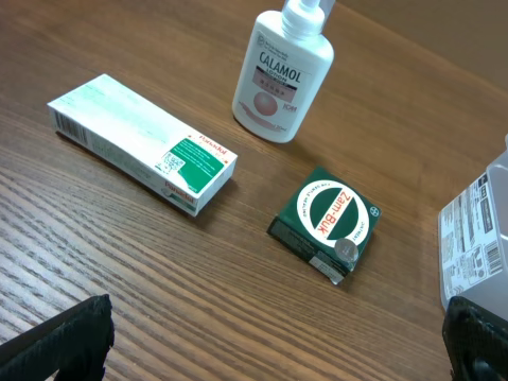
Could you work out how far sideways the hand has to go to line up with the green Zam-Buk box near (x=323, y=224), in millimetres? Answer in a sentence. Measured left/right from the fingertips, the green Zam-Buk box near (x=323, y=224) sits 30 mm right.
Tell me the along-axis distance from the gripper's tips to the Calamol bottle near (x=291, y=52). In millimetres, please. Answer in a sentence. Ignoring sideways offset, the Calamol bottle near (x=291, y=52) is ahead of the fingertips along the gripper's axis by 187 mm.
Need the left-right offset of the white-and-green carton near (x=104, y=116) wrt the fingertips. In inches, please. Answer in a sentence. The side offset from the fingertips to the white-and-green carton near (x=104, y=116) works out to 4.7 in left.
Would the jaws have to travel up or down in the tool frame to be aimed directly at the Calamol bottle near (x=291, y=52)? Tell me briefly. The gripper should go up.
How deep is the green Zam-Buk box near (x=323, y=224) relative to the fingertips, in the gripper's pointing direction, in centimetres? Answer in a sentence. Along where the gripper points, the separation between its tips and the green Zam-Buk box near (x=323, y=224) is 13.5 cm.
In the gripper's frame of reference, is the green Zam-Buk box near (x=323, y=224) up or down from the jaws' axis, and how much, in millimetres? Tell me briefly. Move 54 mm down.
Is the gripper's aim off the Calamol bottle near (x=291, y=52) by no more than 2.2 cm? no
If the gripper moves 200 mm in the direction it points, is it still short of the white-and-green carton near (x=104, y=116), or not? no
